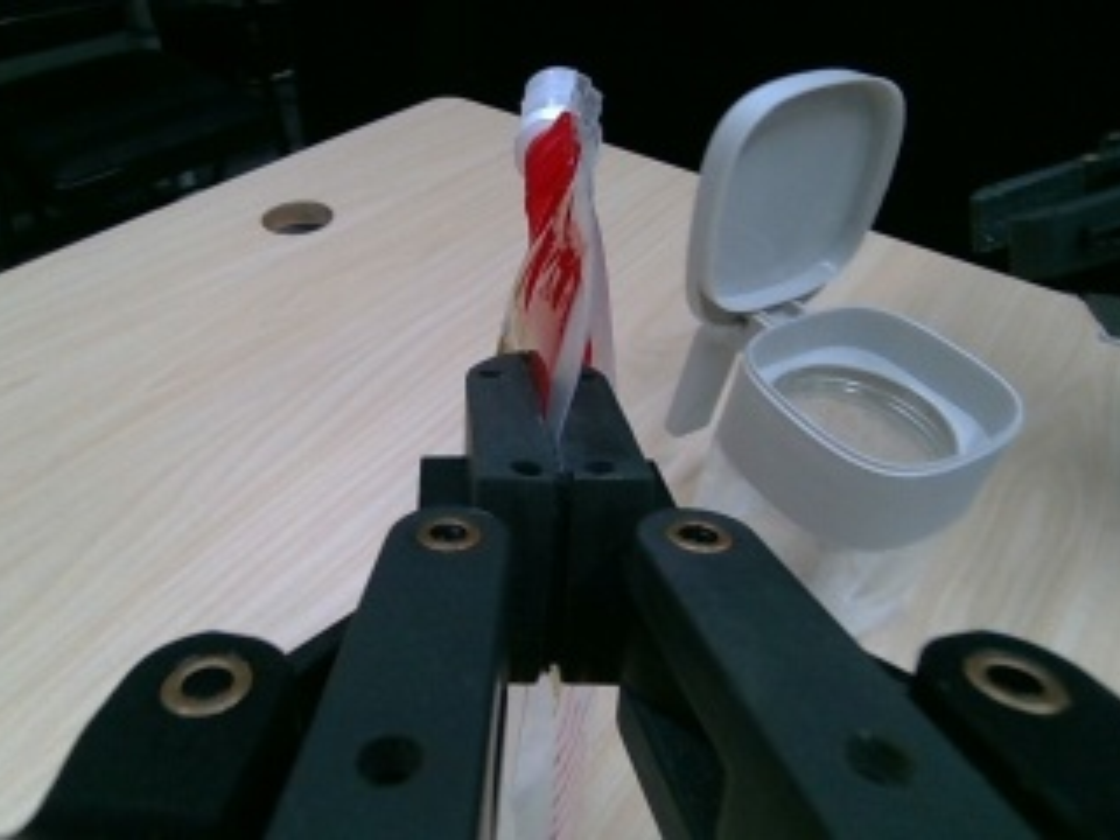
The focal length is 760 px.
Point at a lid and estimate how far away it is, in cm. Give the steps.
Location: (806, 138)
Edges: (770, 304), (817, 71)
Span in the image = sqrt((817 - 770)^2 + (304 - 71)^2) = 238 px
True span: about 7.7 cm
Distance = focal length * true span / span in the image = 760 * 7.7 / 238 = 24.6 cm
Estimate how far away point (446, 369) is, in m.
0.406
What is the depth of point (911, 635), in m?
0.289
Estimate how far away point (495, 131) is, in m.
0.637
